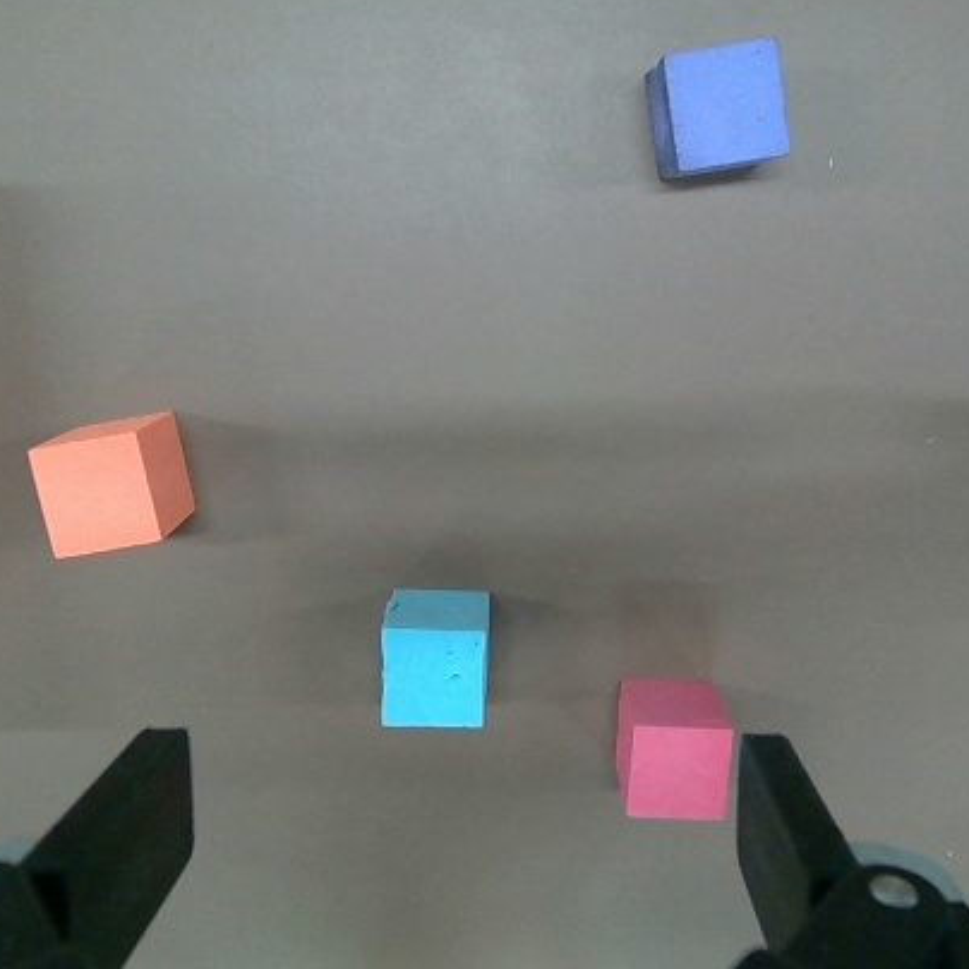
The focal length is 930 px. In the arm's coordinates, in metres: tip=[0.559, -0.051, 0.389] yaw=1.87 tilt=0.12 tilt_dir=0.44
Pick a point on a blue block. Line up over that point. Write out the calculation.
Blue block: at (432, 627)
Going straight down, the gripper lands at: (499, 375)
Gap right in the image: about -0.039 m
Gap up in the image: about -0.129 m
Image right, in the arm's axes = (cos(yaw), sin(yaw)) = (cos(1.87), sin(1.87)) = (-0.295, 0.956)
Image up, in the arm's axes = (-sin(yaw), cos(yaw)) = (-0.956, -0.295)
Move = gap right * image right + gap up * image up = -0.039 * (-0.295, 0.956) + (-0.129) * (-0.956, -0.295) = (0.135, 0.001) m
New position = tip + move = (0.559, -0.051) + (0.135, 0.001) = (0.694, -0.050) m
Distance to move = sqrt(0.135^2 + 0.001^2) = 0.135 m
Lined up already (within 0.02 m)? 0.135 >= 0.02, so no
